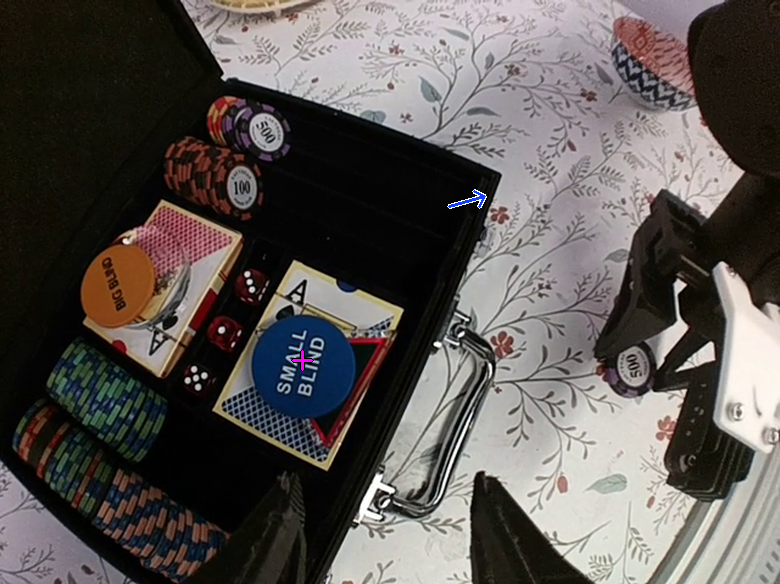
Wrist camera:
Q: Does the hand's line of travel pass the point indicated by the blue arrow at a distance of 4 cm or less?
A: No.
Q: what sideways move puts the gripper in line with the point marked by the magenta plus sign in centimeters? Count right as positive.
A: -3.9
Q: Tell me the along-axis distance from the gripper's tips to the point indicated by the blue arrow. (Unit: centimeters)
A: 17.2
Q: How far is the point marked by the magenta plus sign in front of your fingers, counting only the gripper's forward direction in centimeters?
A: 9.0
